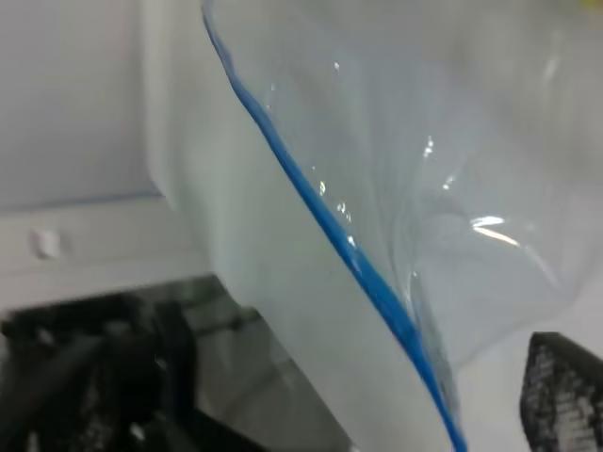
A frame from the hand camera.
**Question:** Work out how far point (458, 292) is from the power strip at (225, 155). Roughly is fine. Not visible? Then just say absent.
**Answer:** absent

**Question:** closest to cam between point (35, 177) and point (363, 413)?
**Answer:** Point (363, 413).

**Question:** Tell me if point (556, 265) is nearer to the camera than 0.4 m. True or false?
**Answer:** True.

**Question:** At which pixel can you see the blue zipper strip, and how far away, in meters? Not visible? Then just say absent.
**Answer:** (363, 268), 0.34 m

